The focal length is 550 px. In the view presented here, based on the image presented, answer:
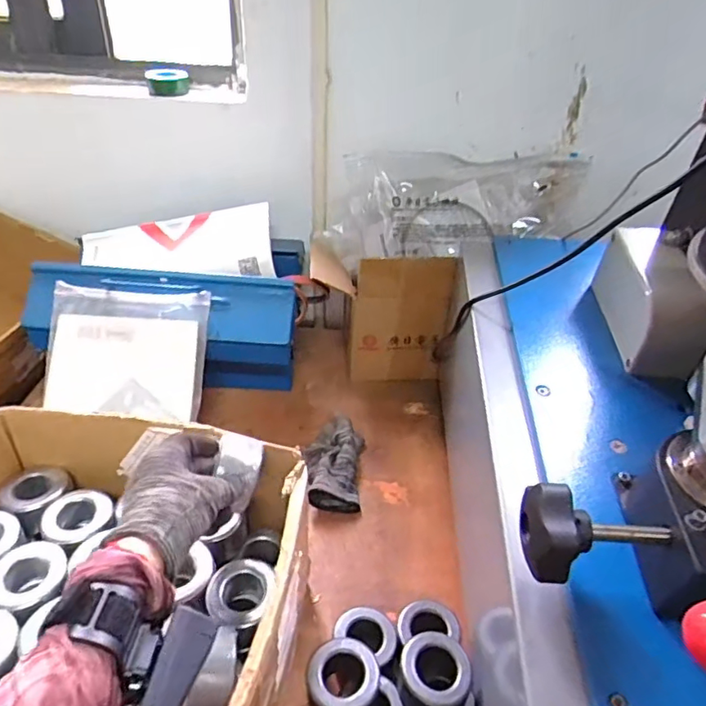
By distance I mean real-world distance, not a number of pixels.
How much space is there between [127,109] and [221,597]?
0.676 metres

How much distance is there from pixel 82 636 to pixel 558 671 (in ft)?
0.961

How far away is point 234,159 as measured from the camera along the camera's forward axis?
816 mm

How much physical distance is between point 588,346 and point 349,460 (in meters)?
0.322

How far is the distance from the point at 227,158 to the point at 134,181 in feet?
0.484

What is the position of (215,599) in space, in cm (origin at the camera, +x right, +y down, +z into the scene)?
(-11.4, 20.5, 45.7)

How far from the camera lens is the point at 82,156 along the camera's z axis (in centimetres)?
82.3

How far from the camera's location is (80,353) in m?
0.693

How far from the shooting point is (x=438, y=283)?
779 millimetres

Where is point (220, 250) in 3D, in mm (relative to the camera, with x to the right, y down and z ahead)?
(-187, -145, 777)

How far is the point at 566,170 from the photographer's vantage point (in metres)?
0.842

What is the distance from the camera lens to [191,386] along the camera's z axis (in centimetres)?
69.8

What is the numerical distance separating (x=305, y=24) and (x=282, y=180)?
20.8 centimetres

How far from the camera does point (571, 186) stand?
84.0 centimetres

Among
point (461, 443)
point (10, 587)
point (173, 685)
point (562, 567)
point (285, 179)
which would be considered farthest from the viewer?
point (285, 179)

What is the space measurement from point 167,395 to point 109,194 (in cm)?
36.3

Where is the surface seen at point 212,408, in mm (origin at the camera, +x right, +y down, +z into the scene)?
(-206, 82, 810)

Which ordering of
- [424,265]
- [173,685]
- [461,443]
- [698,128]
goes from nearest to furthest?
[173,685], [698,128], [461,443], [424,265]

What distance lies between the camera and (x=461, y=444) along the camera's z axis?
0.658m

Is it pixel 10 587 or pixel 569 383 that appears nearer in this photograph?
pixel 10 587

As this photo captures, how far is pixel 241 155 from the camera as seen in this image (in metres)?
0.814

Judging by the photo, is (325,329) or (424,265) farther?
(325,329)

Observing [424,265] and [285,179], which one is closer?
[424,265]
